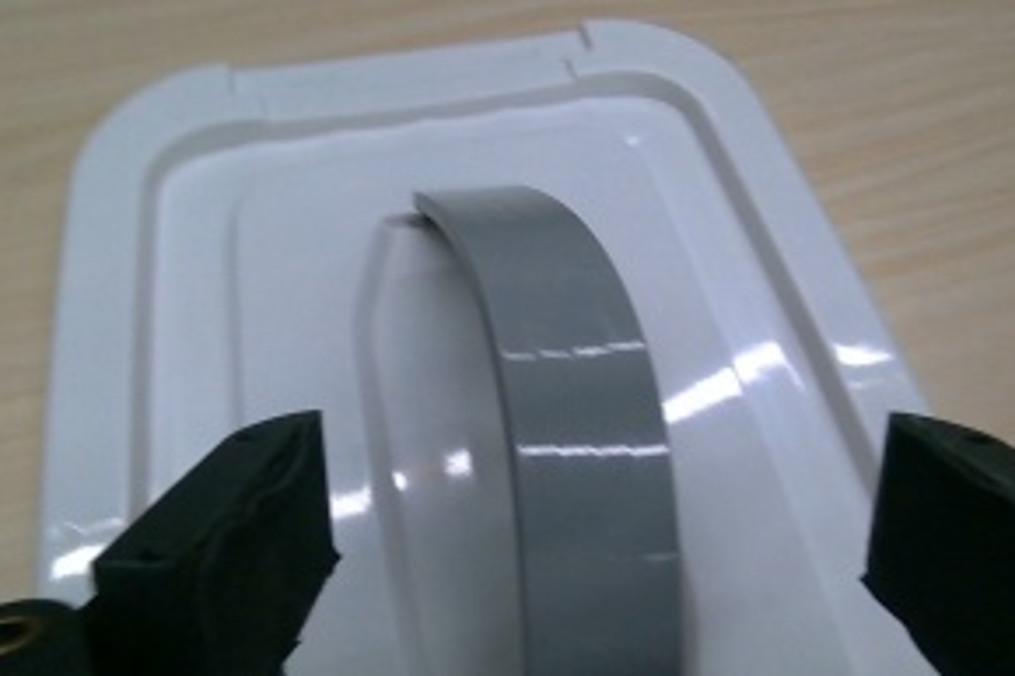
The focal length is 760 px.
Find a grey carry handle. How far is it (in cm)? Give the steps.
Location: (579, 387)
Opposite edges: (515, 498), (669, 466)
Size in pixels = sqrt((669 - 515)^2 + (498 - 466)^2) = 157 px
Actual size ≈ 2.3 cm
Depth = focal length * actual size / size in pixels = 760 * 2.3 / 157 = 11.1 cm
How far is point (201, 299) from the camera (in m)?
0.171
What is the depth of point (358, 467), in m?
0.156
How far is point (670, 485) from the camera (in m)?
0.111
